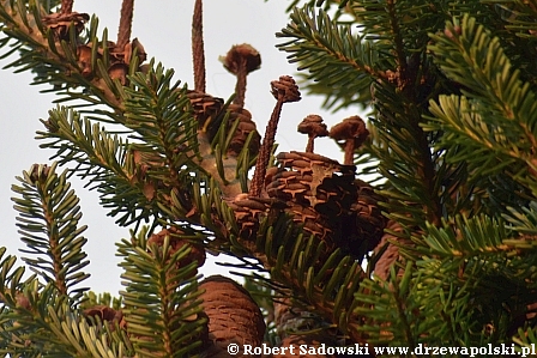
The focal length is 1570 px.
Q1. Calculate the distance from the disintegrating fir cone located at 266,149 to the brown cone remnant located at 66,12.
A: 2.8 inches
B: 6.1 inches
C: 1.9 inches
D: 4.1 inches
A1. B: 6.1 inches

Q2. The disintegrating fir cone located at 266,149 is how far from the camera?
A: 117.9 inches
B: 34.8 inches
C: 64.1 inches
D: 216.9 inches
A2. B: 34.8 inches

